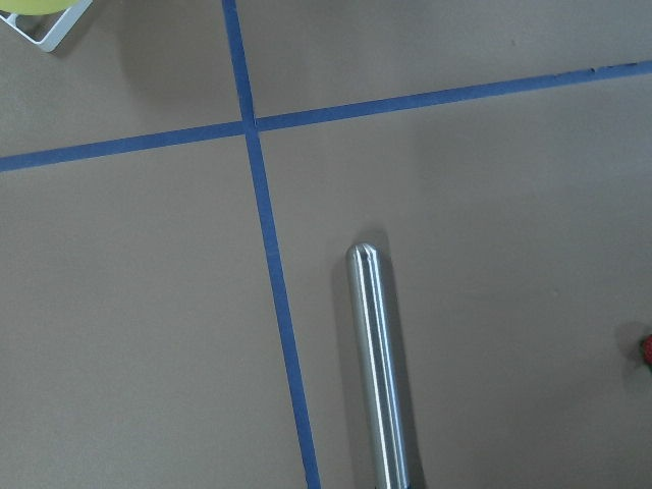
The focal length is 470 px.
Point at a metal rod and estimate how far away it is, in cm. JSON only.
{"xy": [365, 275], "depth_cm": 33.7}
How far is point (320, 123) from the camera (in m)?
0.345
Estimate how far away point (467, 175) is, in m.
0.355
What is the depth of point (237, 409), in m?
0.341
